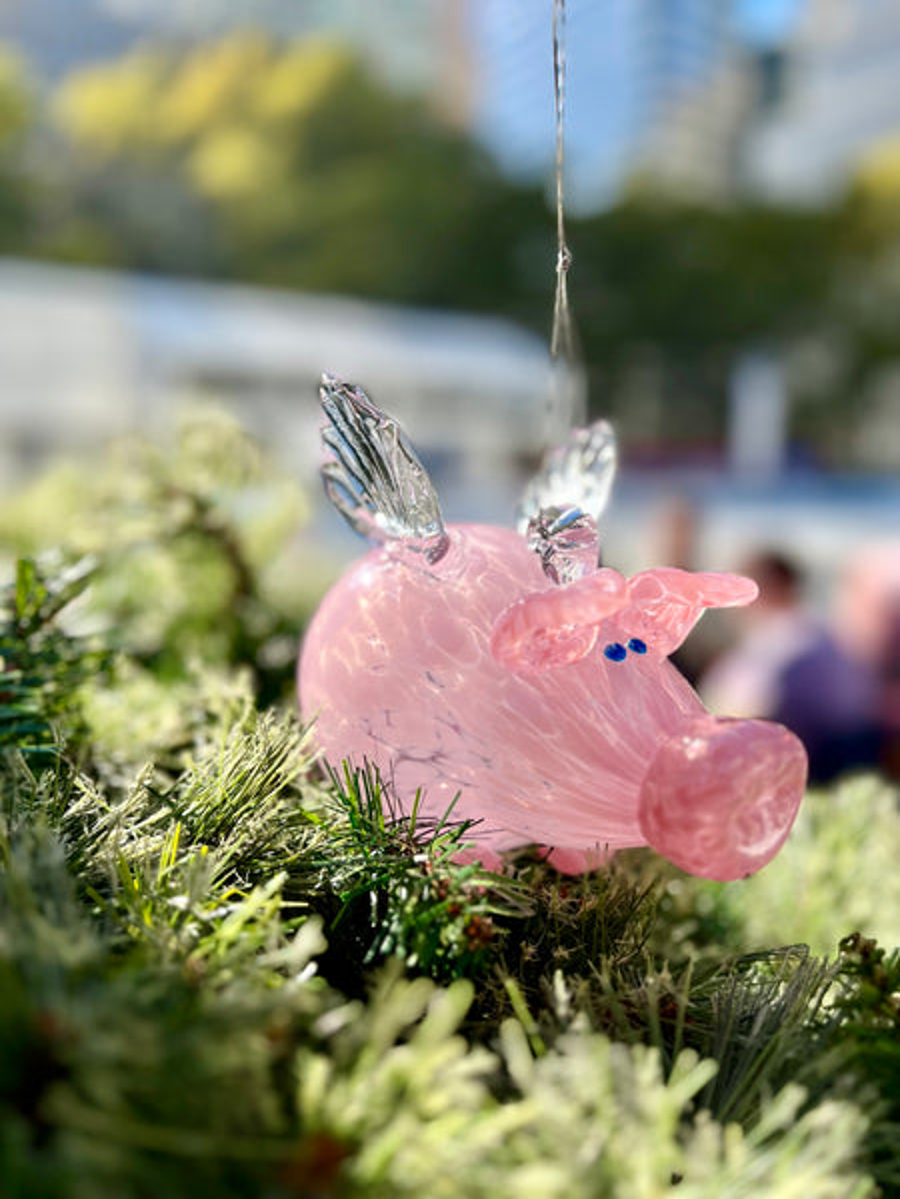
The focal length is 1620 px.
<question>What's the minimum gripper opening that fits around the glass pig ornament?</question>
<answer>Roughly 6 centimeters</answer>
<question>Find the real distance, not the image one, between the clear glass wing located at x=377, y=474 and the glass pig ornament located at x=531, y=672.</question>
<answer>Roughly 4 centimeters</answer>
<question>Compare the real-world size of the clear glass wing located at x=377, y=474 and the glass pig ornament. Which is larger?</question>
<answer>The glass pig ornament</answer>
